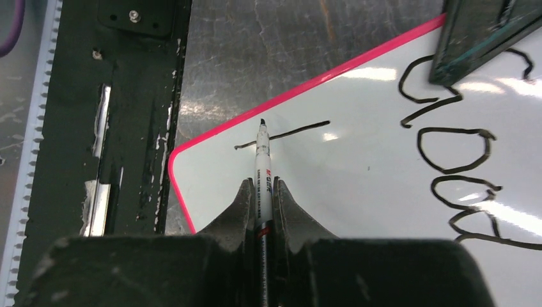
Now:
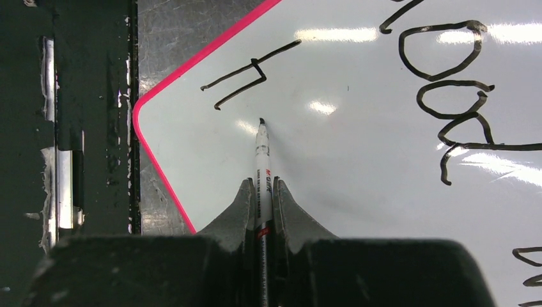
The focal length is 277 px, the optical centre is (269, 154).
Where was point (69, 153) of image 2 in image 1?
[108, 186]
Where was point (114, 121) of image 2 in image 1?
[151, 161]
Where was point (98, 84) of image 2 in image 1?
[142, 127]
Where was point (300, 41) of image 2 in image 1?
[328, 122]
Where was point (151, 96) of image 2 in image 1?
[189, 146]
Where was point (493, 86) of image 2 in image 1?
[501, 187]
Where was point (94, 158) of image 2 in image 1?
[128, 193]
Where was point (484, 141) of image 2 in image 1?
[491, 234]
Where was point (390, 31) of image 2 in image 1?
[410, 126]
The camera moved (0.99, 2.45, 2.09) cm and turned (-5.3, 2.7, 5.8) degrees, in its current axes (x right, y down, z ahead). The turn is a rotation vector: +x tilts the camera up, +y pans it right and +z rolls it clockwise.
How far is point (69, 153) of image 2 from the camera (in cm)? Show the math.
Match in image 1: (108, 186)
Lens distortion: small
Without the rotation = (108, 186) rotated by (5.3, -2.7, -5.8) degrees = (95, 178)
Disparity in x = 95 − 69 = 26 px
Pixels from centre = 95 − 269 = -174 px
Depth = (focal length × move right − pixels from centre × move ahead) / disparity = (277 × 0.99 − (-174) × 2.09) / 26 = (274.23 − (-363.66)) / 26 = 637.89 / 26 = 24.5 cm
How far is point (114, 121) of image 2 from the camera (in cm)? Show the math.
Match in image 1: (151, 161)
Lens distortion: small
Without the rotation = (151, 161) rotated by (5.3, -2.7, -5.8) degrees = (135, 148)
Disparity in y = 148 − 121 = 27 px
Pixels from centre = 148 − 154 = -6 px
Depth = (focal length × move down − pixels from centre × move ahead) / disparity = (277 × 2.45 − (-6) × 2.09) / 27 = (678.65 − (-12.54)) / 27 = 691.19 / 27 = 25.6 cm
